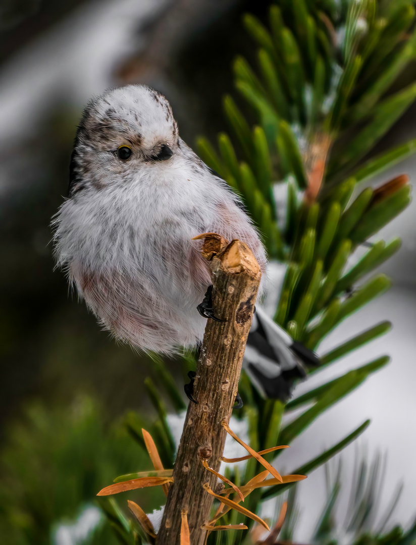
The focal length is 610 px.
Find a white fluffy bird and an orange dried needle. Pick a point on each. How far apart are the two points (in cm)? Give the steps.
White fluffy bird: at (156, 233), depth ≈ 16.1 cm
Orange dried needle: at (154, 456), depth ≈ 14.3 cm
Offset across the image ≈ 5.3 cm
Depth offset = 16.1 - 14.3 = 1.8 cm
Distance = sqrt(offset across the image^2 + depth offset^2) = sqrt(5.3^2 + 1.8^2) = 5.6 cm
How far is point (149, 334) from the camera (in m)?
0.180
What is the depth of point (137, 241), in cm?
16.2
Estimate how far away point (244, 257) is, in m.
0.129
